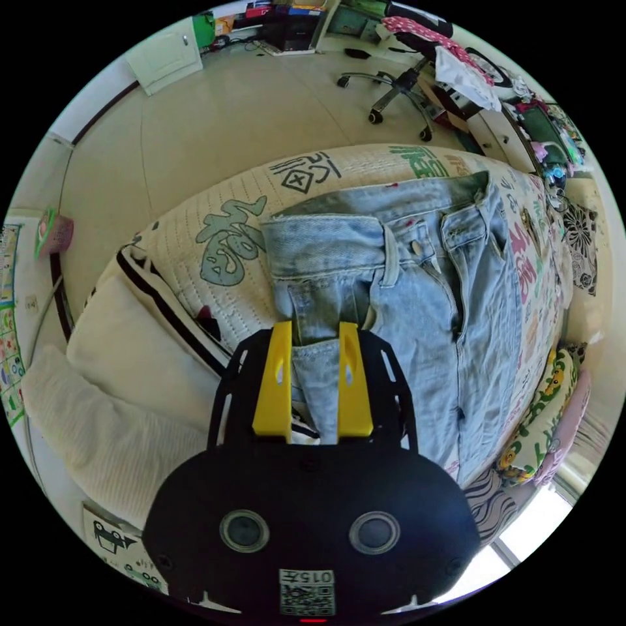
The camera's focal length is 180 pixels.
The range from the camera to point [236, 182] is twelve centimetres.
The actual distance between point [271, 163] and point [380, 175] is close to eleven centimetres.
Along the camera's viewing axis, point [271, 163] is twelve centimetres out.
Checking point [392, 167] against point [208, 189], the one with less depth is point [208, 189].
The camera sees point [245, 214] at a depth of thirteen centimetres.
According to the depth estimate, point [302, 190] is thirteen centimetres from the camera.
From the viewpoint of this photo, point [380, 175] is fourteen centimetres away.
